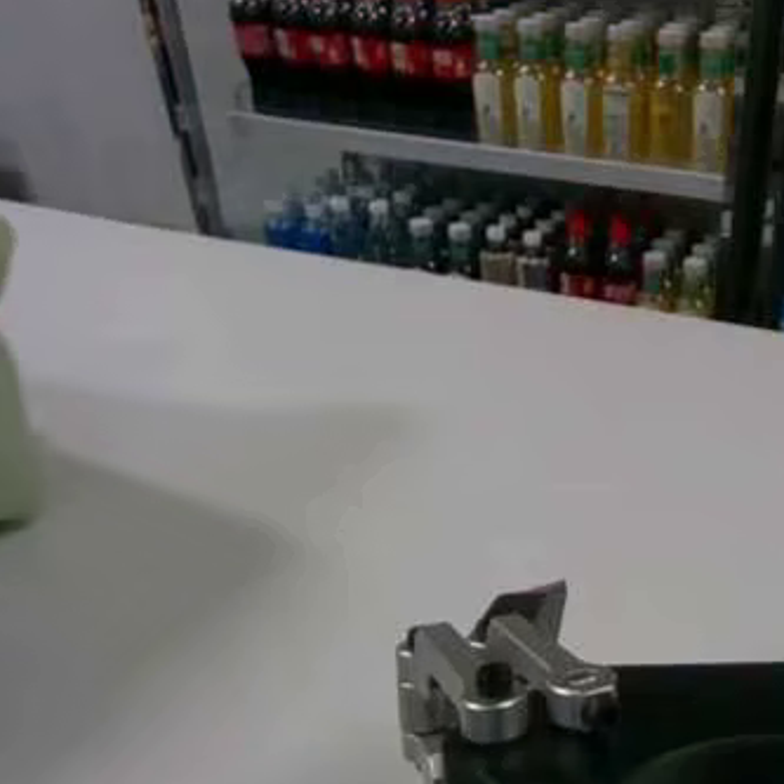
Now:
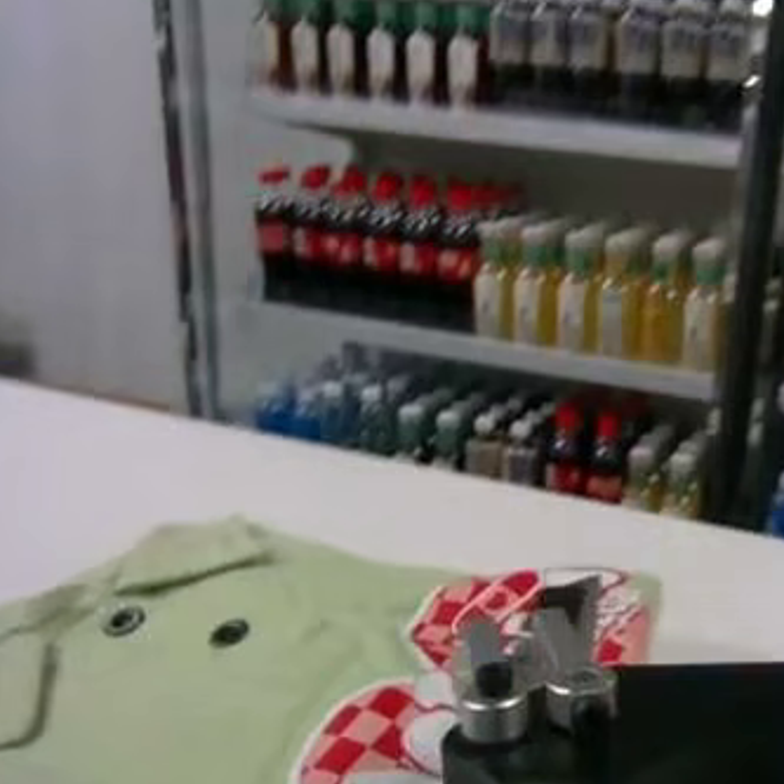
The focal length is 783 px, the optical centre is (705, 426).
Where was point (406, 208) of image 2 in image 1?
[391, 0]
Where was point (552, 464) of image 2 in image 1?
[566, 274]
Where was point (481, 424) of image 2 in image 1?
[492, 235]
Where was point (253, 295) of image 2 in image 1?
[242, 105]
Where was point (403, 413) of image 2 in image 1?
[413, 226]
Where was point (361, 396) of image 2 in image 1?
[368, 210]
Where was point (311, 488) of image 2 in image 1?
[348, 299]
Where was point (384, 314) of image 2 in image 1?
[383, 121]
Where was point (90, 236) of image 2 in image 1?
[54, 43]
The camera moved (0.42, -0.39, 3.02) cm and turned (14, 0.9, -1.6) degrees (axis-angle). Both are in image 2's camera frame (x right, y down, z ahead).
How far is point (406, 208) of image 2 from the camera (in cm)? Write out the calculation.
Match in image 1: (391, 0)
Lens distortion: small
With the camera's turn undone = (391, 0) rotated by (-14, -0.9, 1.6) degrees = (415, 213)
Parallax in x = 415 - 406 = 9 px, too small to triangulate
Estimated depth ~ 133.1 cm
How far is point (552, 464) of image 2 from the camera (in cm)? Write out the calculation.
Match in image 1: (566, 274)
Lens distortion: small
With the camera's turn undone = (566, 274) rotated by (-14, -0.9, 1.6) degrees = (557, 463)
Parallax in x = 557 - 552 = 5 px, too small to triangulate
Estimated depth ~ 134.8 cm
